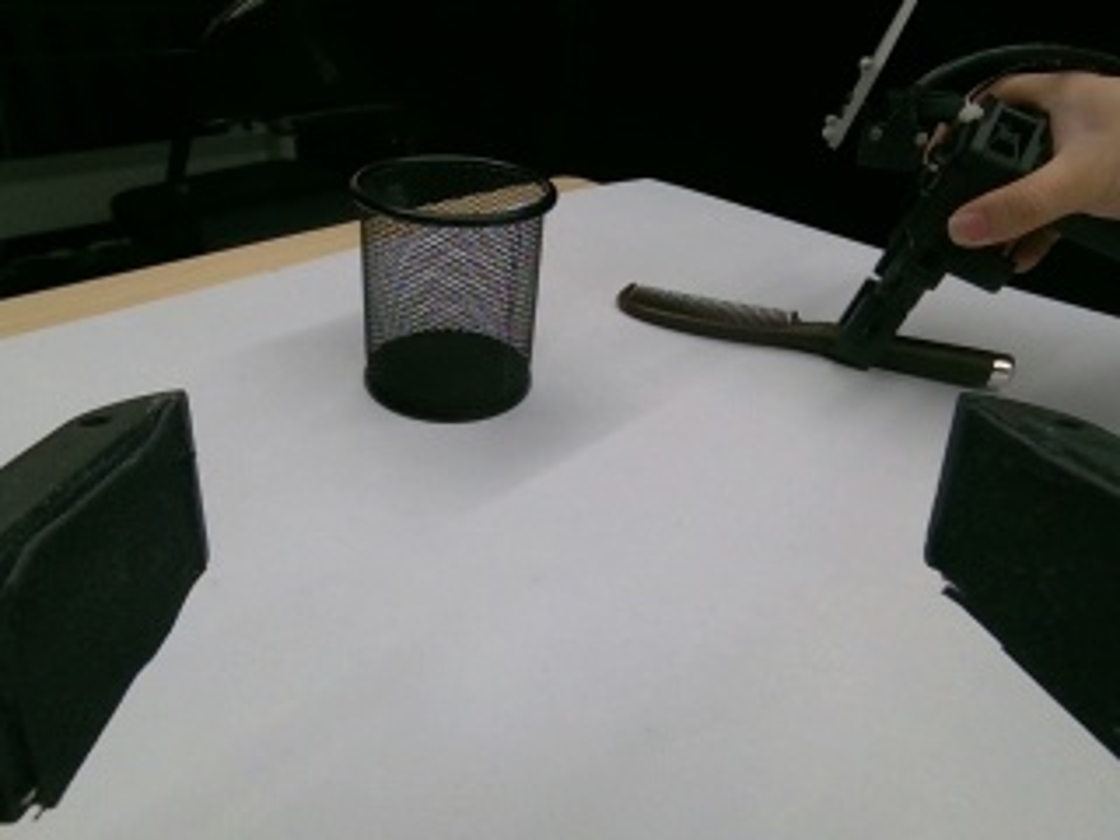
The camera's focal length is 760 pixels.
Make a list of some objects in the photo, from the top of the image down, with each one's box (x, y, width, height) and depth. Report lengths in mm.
- black mesh pen holder: [350, 154, 206, 270]; 305 mm
- black comb: [616, 284, 399, 104]; 403 mm

